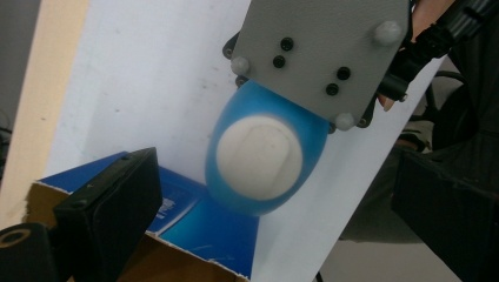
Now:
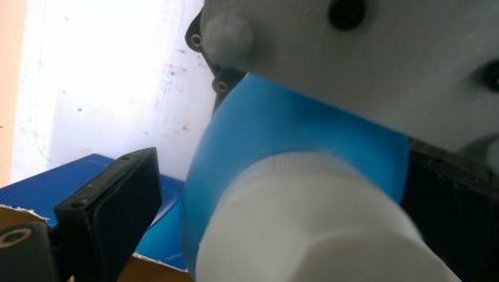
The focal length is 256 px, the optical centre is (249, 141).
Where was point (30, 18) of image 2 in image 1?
[86, 28]
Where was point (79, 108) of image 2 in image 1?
[117, 109]
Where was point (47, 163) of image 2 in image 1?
[81, 156]
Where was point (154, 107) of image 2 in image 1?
[184, 115]
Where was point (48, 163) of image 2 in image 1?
[82, 156]
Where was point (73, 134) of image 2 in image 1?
[108, 132]
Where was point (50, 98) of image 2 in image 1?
[92, 98]
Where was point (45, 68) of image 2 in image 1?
[92, 72]
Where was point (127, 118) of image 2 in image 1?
[159, 122]
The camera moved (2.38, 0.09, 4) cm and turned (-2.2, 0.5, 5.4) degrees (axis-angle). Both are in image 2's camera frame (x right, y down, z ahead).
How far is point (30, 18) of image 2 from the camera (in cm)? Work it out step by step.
In image 1: (86, 28)
Lens distortion: small
With the camera's turn undone = (86, 28) rotated by (2.2, -0.5, -5.4) degrees = (69, 32)
Parallax in x = 69 - 30 = 39 px
Pixels from centre = 69 - 249 = -180 px
Depth = (focal length * move right - pixels from centre * move ahead) / parallax = (256 * 2.38 - (-180) * 4) / 39 = (609.28 - (-720)) / 39 = 1329.28 / 39 = 34.1 cm
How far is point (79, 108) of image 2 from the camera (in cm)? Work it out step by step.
In image 1: (117, 109)
Lens distortion: small
With the camera's turn undone = (117, 109) rotated by (2.2, -0.5, -5.4) degrees = (111, 112)
Parallax in x = 111 - 79 = 32 px
Pixels from centre = 111 - 249 = -138 px
Depth = (focal length * move right - pixels from centre * move ahead) / parallax = (256 * 2.38 - (-138) * 4) / 32 = (609.28 - (-552)) / 32 = 1161.28 / 32 = 36.3 cm
